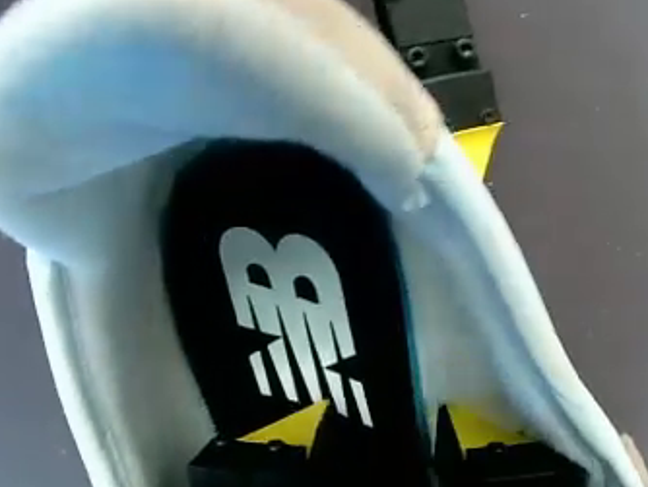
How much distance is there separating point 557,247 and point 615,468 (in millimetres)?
93

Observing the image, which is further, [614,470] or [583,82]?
[583,82]

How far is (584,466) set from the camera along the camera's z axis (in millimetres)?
63

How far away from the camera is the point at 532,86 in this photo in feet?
0.446

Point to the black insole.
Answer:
(293,299)

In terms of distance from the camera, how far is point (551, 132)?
0.135 m

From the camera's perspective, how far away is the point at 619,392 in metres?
0.131

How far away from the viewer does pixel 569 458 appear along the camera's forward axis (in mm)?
66

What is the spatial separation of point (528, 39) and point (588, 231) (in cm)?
8.2

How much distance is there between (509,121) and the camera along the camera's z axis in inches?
5.39

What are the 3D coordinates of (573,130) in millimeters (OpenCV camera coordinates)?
(96, -46, 134)

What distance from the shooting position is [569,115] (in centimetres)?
13.4

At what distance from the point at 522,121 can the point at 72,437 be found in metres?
0.241

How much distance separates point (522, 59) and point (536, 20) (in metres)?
0.023

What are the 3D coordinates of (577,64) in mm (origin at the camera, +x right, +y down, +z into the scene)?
(102, -76, 134)

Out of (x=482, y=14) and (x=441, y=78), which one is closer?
(x=441, y=78)

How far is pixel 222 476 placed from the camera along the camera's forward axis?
0.236ft
